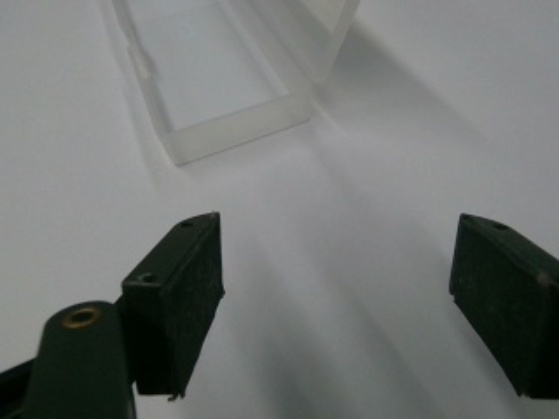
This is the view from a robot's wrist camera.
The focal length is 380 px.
Say whether the spot at pixel <500, 318> is located less than 3.1 centimetres from the camera that shot this. Yes or no?
No
In this picture, how far from the camera is the spot at pixel <247, 75>? Reply in plain English.
In this image, the depth of the spot at pixel <247, 75> is roughly 20.7 centimetres.
What's the distance to the spot at pixel <88, 177> from the camera position? Reply in plain English.
By my estimate, the spot at pixel <88, 177> is 17.6 centimetres from the camera.
